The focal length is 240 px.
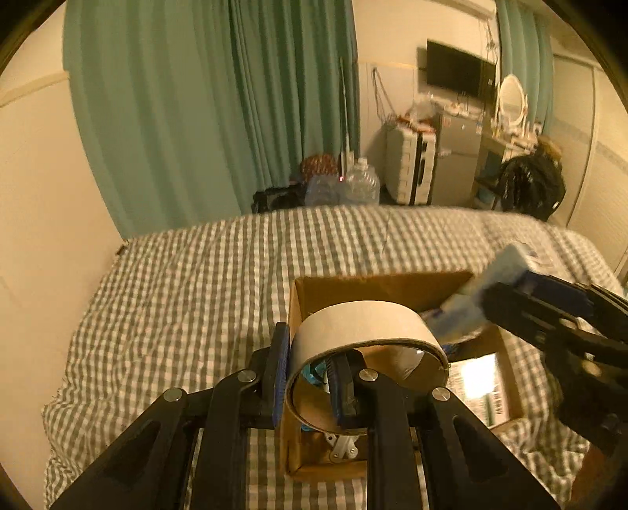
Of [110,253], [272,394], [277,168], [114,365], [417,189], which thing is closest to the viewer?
[272,394]

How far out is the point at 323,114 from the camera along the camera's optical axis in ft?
5.756

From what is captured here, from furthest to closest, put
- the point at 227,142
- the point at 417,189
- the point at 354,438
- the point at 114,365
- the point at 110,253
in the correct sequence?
the point at 417,189 → the point at 227,142 → the point at 110,253 → the point at 114,365 → the point at 354,438

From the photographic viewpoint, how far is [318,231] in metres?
0.441

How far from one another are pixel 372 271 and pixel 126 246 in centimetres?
55.6

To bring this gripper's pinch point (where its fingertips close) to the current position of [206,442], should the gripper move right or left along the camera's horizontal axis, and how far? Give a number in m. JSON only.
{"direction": "left", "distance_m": 0.025}

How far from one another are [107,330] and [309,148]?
2.065 meters

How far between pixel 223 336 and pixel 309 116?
198.5 cm

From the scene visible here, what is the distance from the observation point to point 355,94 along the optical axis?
1.538 m

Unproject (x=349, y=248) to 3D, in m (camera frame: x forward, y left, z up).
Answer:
(0.405, -0.076, 0.034)

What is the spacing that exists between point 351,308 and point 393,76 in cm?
210.7

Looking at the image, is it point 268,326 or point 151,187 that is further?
point 151,187

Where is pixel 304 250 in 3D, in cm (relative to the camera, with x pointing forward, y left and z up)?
(41.4, 0.0, 3.1)

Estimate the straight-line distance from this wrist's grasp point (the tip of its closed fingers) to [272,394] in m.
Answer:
0.059

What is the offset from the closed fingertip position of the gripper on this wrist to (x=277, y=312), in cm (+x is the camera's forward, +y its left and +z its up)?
(20.5, 3.8, -2.8)

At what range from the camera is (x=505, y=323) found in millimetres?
79

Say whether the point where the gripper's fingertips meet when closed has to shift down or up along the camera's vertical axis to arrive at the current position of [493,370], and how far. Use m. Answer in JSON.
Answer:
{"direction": "down", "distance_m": 0.066}

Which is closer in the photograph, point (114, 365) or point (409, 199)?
point (114, 365)

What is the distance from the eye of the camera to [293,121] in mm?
1746

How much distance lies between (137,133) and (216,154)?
599 millimetres

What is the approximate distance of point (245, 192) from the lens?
5.552 ft

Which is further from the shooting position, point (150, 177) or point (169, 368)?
point (150, 177)

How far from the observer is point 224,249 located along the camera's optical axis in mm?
447

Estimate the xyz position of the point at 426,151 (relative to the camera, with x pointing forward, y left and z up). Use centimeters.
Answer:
(139.0, -84.8, 81.2)

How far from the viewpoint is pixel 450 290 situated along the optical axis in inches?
9.98

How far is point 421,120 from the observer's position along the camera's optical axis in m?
1.451

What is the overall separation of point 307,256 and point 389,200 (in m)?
1.647
